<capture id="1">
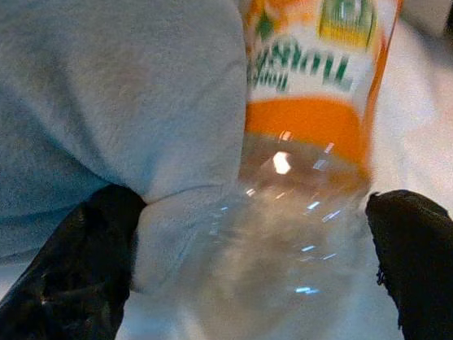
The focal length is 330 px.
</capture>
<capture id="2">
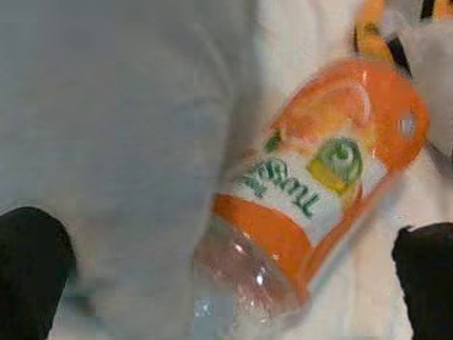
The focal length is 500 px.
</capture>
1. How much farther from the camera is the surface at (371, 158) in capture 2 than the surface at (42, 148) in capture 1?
13.0 centimetres
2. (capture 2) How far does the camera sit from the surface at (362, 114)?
approximately 20.9 centimetres
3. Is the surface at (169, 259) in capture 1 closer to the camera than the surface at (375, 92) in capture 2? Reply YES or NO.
YES
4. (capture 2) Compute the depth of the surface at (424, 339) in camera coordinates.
approximately 9.1 centimetres
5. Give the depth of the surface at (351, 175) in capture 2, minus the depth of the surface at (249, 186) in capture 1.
10.4 centimetres
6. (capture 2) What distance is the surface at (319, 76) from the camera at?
approximately 22.5 centimetres
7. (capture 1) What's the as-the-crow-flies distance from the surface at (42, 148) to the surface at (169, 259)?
approximately 3.9 centimetres
